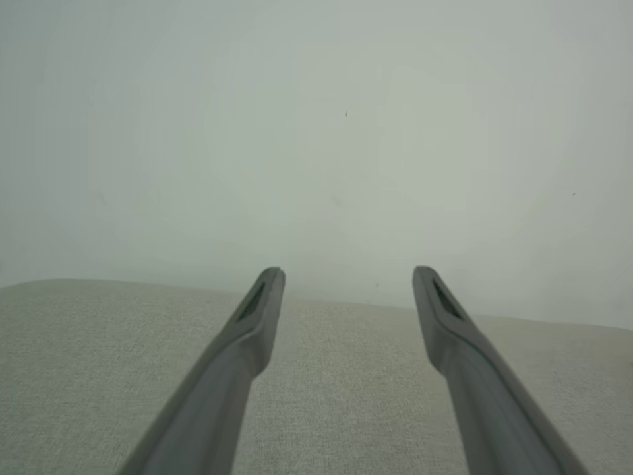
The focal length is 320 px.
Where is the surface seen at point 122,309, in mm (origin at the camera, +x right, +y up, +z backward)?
(-190, -71, -327)

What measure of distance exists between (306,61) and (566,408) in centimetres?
52.0

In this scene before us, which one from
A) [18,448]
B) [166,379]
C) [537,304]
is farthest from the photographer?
[537,304]

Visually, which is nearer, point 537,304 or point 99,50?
point 99,50

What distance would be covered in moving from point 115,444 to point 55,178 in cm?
44.8

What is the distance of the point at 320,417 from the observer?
0.238 metres

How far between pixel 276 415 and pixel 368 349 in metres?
0.112

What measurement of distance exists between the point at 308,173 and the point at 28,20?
415 millimetres

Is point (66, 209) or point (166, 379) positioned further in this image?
point (66, 209)

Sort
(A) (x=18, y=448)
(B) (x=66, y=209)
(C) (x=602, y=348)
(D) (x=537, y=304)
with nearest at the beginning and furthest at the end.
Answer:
(A) (x=18, y=448) → (C) (x=602, y=348) → (B) (x=66, y=209) → (D) (x=537, y=304)

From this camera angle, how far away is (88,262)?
0.556m

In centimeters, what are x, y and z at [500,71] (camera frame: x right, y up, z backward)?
(30.7, 27.8, -50.6)

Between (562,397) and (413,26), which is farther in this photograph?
(413,26)

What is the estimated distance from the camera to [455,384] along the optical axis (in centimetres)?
7.1

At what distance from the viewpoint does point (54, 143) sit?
474mm

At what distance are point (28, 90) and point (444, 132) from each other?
621mm

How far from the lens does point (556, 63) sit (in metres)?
0.506

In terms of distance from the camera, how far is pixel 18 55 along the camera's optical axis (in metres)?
0.419

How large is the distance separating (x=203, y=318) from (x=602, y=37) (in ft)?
2.479

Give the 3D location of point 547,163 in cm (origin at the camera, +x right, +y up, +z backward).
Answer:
(43.8, 14.1, -57.6)

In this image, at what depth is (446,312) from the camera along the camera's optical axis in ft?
0.270

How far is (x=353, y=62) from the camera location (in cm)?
48.0

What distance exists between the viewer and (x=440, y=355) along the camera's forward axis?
3.09 inches
